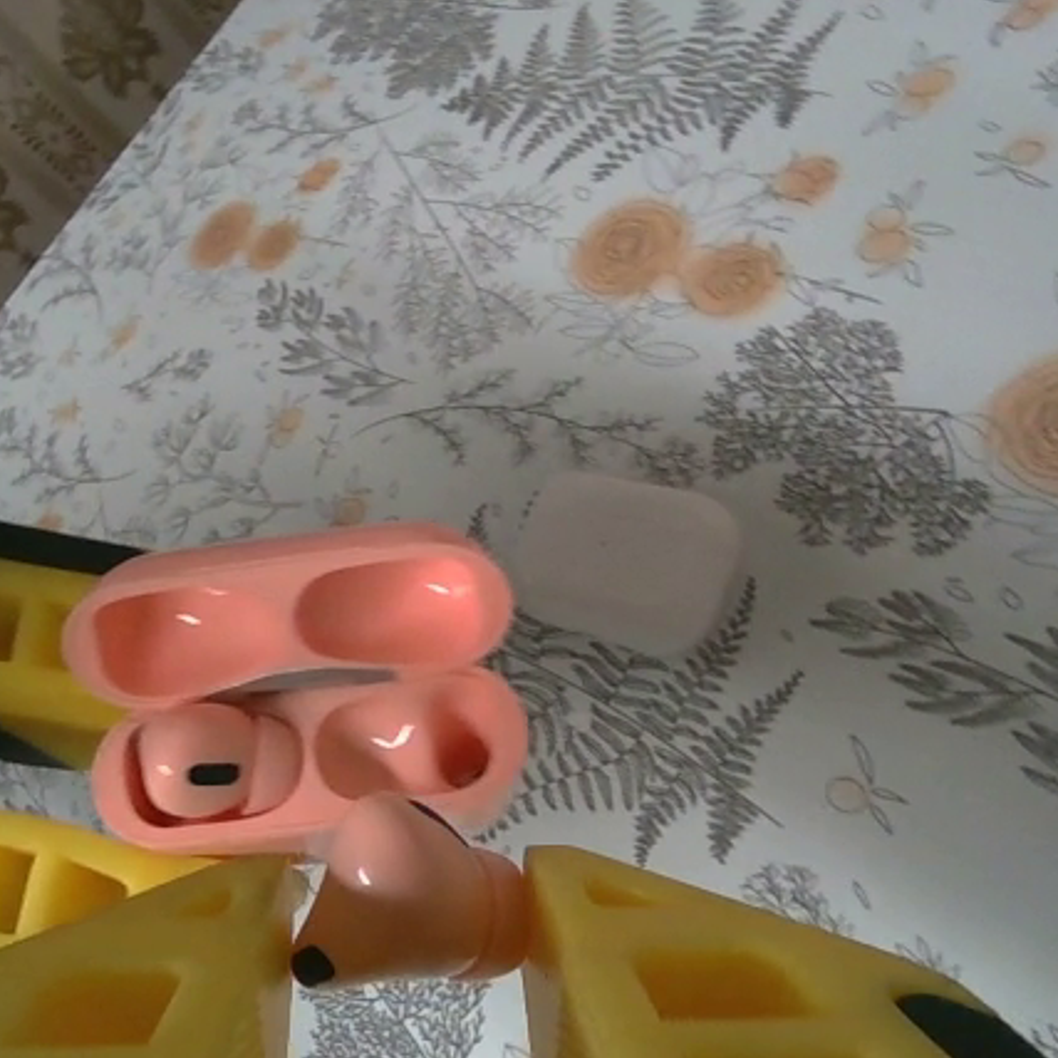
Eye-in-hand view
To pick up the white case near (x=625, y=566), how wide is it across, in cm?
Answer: I'd say 6.0 centimetres.
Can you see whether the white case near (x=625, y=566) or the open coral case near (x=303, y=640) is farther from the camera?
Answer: Probably the white case.
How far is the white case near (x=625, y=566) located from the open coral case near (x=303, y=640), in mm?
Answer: Roughly 140 millimetres.
